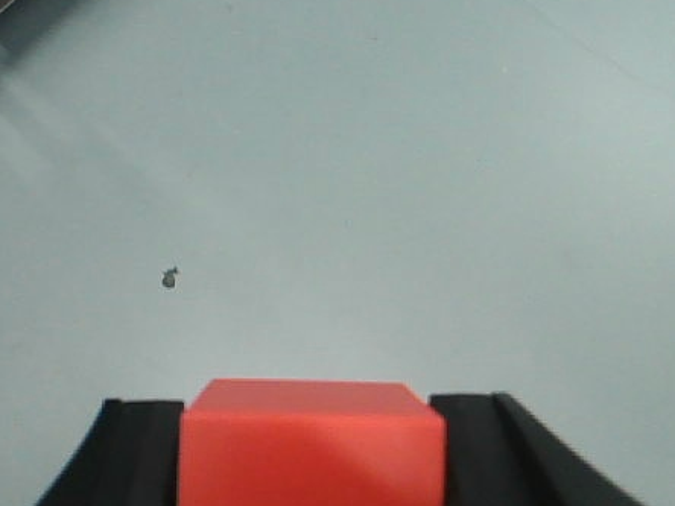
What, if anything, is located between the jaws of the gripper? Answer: A red block is located between the jaws of the gripper.
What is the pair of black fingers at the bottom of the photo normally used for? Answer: They are normally used for grasping objects.
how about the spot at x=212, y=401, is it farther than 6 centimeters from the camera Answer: yes
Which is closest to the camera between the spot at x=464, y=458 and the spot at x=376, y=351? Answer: the spot at x=464, y=458
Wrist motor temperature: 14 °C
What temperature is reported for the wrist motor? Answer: 14 °C
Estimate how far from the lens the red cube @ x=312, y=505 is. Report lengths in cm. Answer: 9.1 centimeters
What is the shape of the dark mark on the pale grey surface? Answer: An irregular blotch
